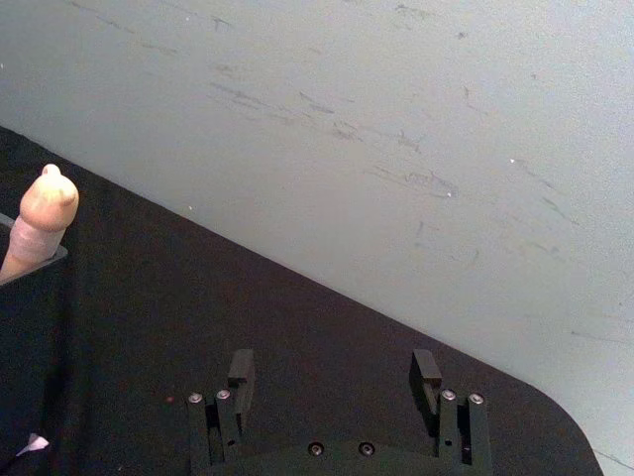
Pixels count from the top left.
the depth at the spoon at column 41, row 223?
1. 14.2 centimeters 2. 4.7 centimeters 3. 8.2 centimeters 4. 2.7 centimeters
1

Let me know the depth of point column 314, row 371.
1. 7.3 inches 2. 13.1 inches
2

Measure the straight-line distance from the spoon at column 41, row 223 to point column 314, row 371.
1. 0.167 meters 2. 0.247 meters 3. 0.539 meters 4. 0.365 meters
2

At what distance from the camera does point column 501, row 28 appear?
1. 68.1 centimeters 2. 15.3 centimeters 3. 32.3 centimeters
3

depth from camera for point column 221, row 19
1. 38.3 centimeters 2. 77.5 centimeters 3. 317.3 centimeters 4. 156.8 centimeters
1

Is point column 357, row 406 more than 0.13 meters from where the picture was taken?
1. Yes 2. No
1

